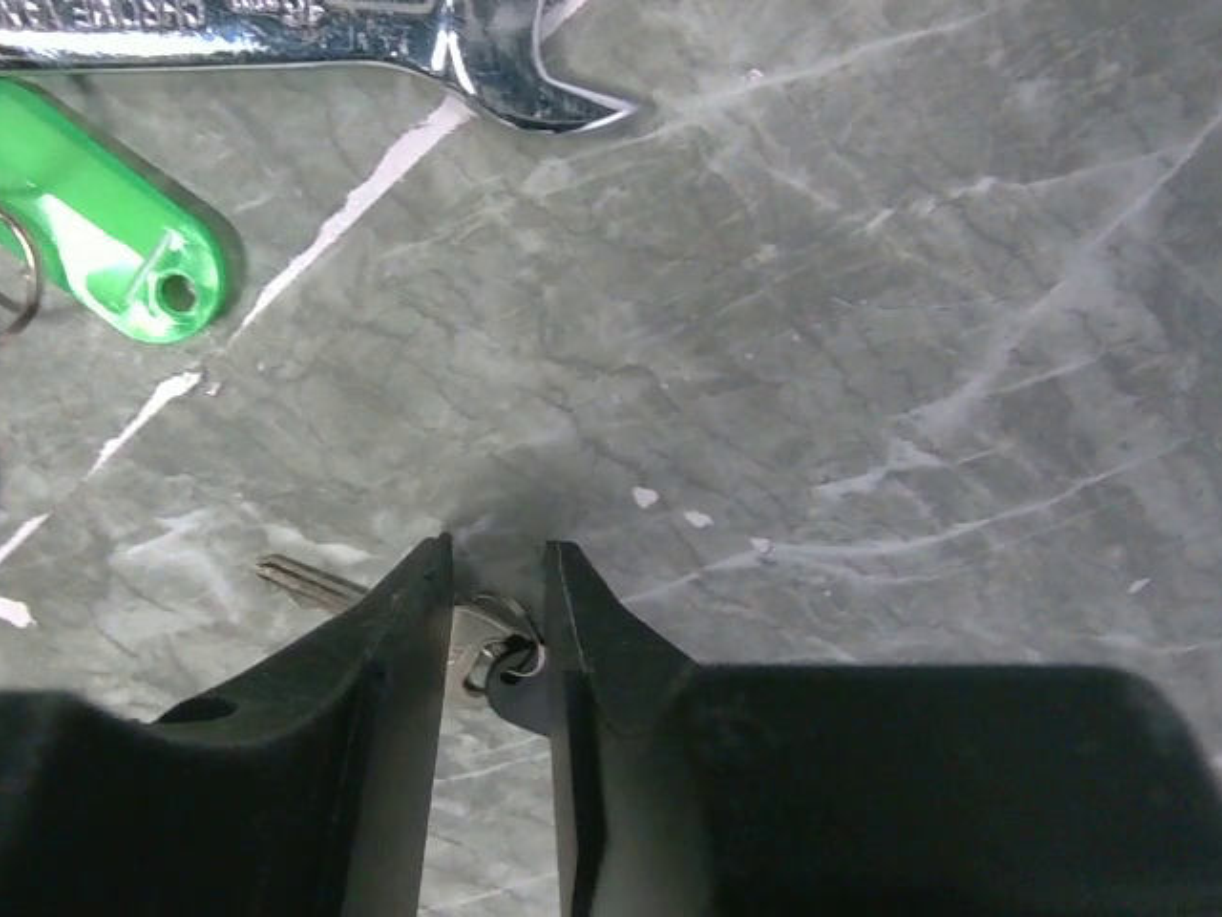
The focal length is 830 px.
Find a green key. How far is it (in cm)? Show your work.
Location: (130, 253)
Endpoints: (40, 253), (117, 157)
Apparent size = √((117 - 40)² + (253 - 157)²) = 123 px
Actual size ≈ 2.0 cm
Depth = focal length × actual size / apparent size = 830 × 2.0 / 123 = 13.5 cm
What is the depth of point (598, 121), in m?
0.121
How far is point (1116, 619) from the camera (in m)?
0.160
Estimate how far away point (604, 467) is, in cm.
14.7
